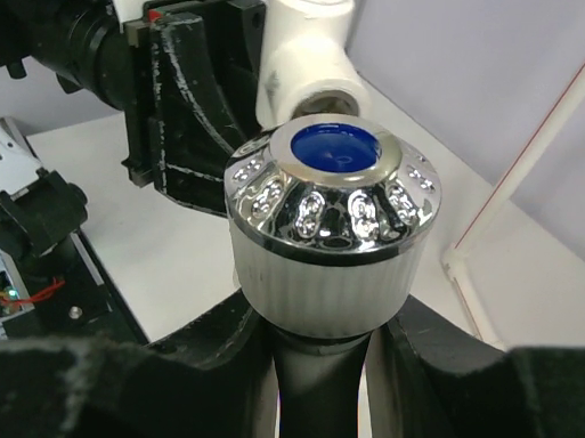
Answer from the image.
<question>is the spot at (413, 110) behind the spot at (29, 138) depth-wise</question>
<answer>Yep</answer>
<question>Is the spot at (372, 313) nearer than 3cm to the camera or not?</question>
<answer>Nope</answer>
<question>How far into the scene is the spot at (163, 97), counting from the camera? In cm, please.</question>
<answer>22.0</answer>
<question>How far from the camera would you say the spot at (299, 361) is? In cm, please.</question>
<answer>9.4</answer>
